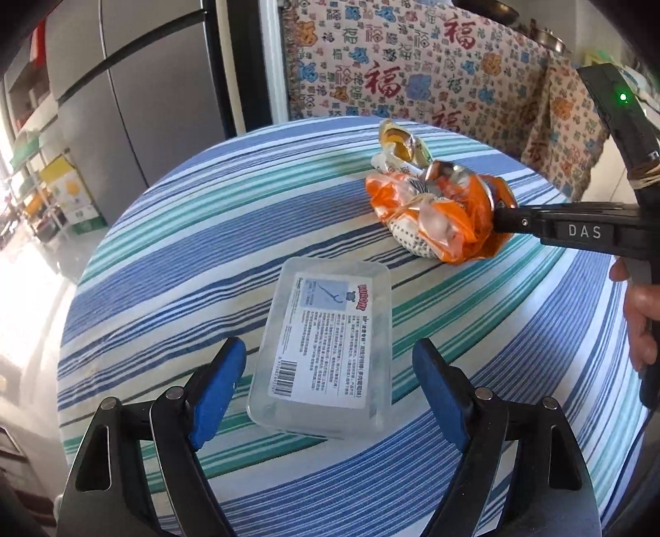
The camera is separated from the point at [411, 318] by 14.9 cm.
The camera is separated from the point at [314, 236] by 19.5 cm.
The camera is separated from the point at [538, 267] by 17.4 cm.
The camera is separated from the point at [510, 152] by 77.4 cm.
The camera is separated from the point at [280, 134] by 34.0 cm.
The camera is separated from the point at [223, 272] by 17.4 cm.
